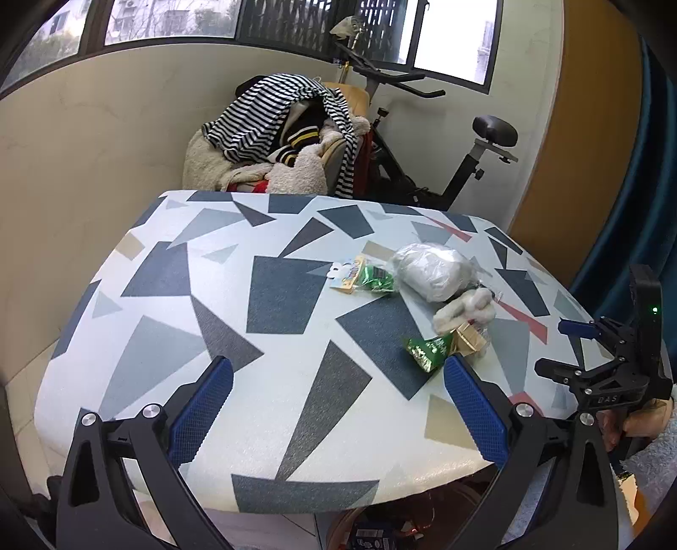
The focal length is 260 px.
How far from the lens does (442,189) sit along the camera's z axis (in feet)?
4.15

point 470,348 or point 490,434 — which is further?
point 470,348

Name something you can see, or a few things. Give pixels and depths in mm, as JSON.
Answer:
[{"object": "patterned desk", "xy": [271, 381], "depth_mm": 230}]

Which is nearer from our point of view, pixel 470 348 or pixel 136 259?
pixel 470 348

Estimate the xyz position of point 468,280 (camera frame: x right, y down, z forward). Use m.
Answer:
(0.185, -0.001, 0.331)

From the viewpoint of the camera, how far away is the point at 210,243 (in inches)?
15.25

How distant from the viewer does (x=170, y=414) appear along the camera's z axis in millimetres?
65

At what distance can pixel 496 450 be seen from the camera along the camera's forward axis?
59 millimetres

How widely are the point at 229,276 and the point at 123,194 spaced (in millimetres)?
815

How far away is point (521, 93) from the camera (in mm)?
768

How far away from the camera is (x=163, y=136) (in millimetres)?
713

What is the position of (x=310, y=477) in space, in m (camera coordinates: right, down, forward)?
(-0.021, 0.157, 0.164)

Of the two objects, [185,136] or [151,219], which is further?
[185,136]

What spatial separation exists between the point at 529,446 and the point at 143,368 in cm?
30.1

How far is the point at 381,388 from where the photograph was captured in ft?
0.79

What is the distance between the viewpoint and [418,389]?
0.800 ft

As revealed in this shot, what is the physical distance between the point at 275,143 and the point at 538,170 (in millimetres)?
840

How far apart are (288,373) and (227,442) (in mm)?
91
